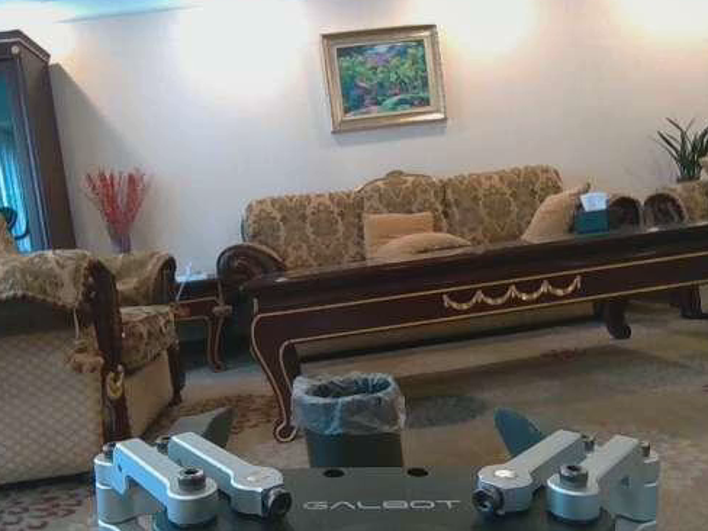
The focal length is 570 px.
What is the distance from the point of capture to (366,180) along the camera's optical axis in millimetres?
3970

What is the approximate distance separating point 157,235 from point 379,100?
69.40 inches

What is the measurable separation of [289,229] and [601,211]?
1.928 m

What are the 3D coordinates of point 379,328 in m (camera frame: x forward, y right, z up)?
(1.803, 0.079, -0.200)

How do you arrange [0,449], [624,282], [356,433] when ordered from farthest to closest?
[624,282], [0,449], [356,433]

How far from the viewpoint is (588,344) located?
2611 millimetres

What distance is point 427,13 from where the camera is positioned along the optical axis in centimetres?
400.9

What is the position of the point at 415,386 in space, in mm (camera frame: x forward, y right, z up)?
(2258, 242, -480)

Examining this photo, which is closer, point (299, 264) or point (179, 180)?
point (299, 264)

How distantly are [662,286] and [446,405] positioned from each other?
808 mm

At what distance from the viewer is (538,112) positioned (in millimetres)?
4081

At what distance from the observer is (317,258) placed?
3502mm

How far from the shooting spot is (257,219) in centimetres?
359.7

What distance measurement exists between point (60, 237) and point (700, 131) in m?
4.426

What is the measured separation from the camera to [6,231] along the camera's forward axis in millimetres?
2390

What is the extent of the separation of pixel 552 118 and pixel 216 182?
2.365 metres

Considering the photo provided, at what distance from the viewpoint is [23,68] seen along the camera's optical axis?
11.062ft

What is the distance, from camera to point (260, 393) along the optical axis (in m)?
2.459

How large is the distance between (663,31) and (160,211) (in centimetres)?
372.9

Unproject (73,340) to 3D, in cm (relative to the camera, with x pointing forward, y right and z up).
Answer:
(152.5, -76.6, -20.4)

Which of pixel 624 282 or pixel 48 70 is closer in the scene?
pixel 624 282

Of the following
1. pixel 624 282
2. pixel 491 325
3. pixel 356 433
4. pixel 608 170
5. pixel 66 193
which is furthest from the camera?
pixel 608 170

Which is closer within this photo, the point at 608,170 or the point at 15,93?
the point at 15,93
